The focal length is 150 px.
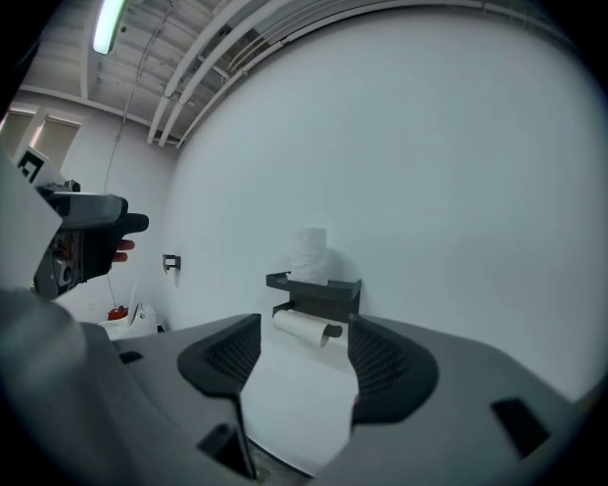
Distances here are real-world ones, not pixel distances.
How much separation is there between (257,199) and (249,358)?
0.438 metres

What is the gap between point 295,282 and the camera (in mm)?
244

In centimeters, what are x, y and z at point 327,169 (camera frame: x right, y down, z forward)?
(5.6, -17.4, 32.6)

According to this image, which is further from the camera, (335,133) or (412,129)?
(335,133)

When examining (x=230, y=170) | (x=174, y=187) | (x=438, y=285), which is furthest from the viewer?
(x=174, y=187)

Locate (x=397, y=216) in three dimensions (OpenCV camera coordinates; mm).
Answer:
(172, -49, 244)

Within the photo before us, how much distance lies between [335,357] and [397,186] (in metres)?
0.384

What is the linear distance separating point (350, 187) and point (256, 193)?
0.299 m

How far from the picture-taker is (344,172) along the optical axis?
304 millimetres

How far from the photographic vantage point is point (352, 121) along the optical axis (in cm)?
30.0

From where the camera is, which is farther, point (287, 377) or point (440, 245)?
point (287, 377)

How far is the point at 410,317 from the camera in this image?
8.49 inches

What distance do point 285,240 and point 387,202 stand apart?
24.6 centimetres

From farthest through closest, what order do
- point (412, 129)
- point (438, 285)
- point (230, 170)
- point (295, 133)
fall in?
point (230, 170) → point (295, 133) → point (412, 129) → point (438, 285)

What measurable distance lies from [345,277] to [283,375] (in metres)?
0.350

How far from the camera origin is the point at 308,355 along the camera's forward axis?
31.1cm

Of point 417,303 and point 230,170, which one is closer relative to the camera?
point 417,303

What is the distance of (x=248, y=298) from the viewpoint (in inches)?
16.92

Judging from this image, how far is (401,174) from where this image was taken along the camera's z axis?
241 millimetres

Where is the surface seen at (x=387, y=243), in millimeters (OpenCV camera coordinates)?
(153, 0, 251)

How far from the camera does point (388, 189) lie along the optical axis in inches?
10.01

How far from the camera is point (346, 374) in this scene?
26.1 cm

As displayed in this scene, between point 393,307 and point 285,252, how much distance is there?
0.266 m
